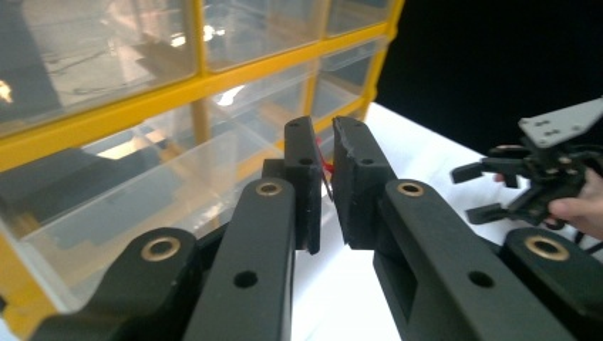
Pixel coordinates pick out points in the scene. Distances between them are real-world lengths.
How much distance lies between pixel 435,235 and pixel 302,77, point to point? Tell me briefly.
Straight line: 8.8in.
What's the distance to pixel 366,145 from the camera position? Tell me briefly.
The camera is 3.7in from pixel 366,145.
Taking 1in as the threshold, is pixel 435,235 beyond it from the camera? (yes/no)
yes
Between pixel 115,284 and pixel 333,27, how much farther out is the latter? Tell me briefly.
Just about 8.7in.
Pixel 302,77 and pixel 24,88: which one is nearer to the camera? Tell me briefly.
Pixel 24,88, I think.
